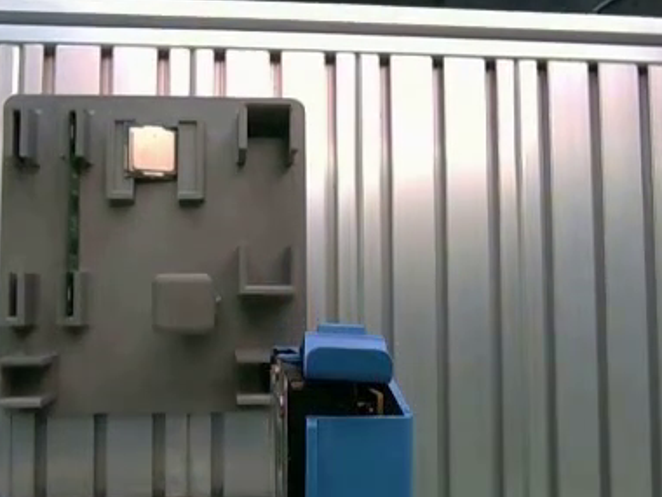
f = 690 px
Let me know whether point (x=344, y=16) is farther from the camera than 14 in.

Yes.

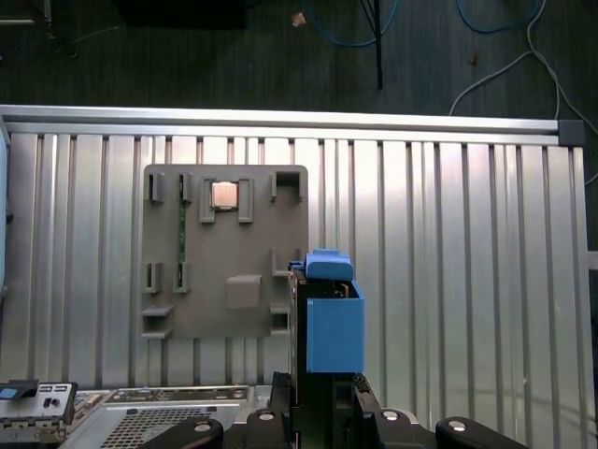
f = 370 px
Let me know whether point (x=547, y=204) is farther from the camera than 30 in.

No.

